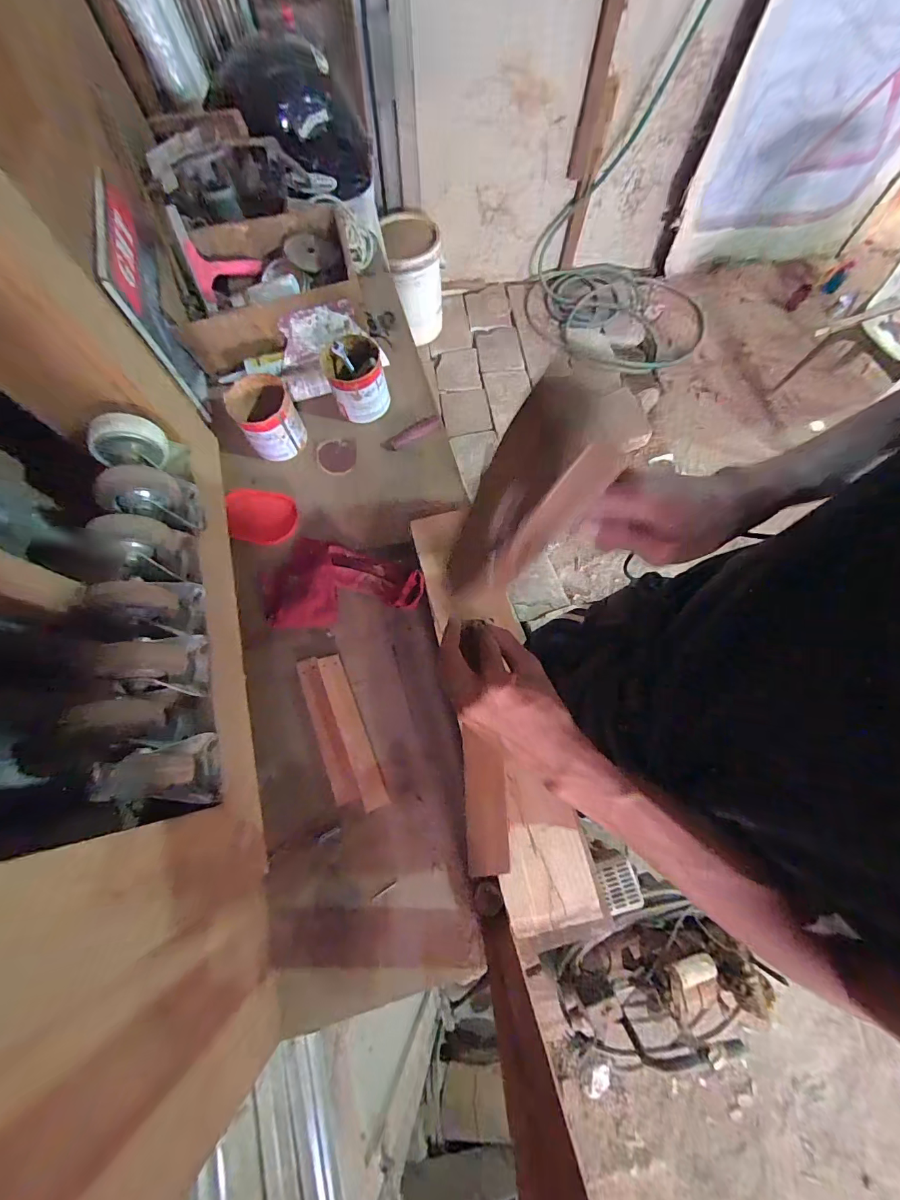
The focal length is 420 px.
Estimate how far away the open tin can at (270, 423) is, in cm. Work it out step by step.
Edges: (242, 378), (293, 458)
Actual size ~ 17.6 cm
Size in the image = sqrt((293 - 242)**2 + (458 - 378)**2) = 95 px
Depth = focal length * actual size / size in the image = 420 * 17.6 / 95 = 77.8 cm
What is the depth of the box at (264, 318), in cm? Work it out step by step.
Edges: (180, 331), (359, 278)
Actual size ~ 35.6 cm
Size in the image = sqrt((359 - 180)**2 + (331 - 278)**2) = 187 px
Depth = focal length * actual size / size in the image = 420 * 35.6 / 187 = 80.0 cm
